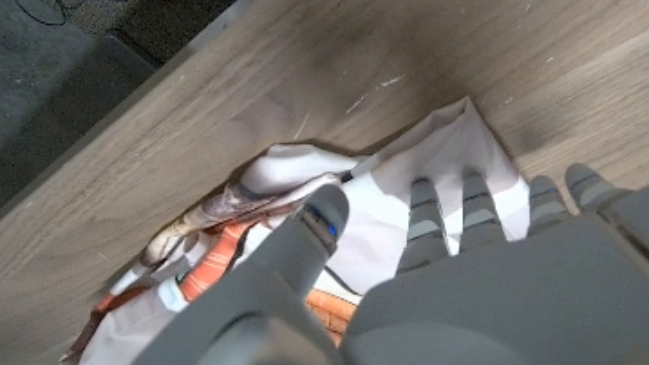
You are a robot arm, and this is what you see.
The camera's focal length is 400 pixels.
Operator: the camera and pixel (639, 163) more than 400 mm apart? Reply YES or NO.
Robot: NO.
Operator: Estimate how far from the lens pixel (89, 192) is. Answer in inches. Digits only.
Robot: 10.6
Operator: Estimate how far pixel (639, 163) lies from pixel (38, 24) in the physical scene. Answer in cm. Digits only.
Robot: 137.3
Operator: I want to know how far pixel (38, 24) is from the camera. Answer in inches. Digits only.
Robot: 46.6
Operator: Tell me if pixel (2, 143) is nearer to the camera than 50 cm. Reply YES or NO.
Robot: NO.
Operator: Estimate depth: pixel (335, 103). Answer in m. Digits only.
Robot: 0.200
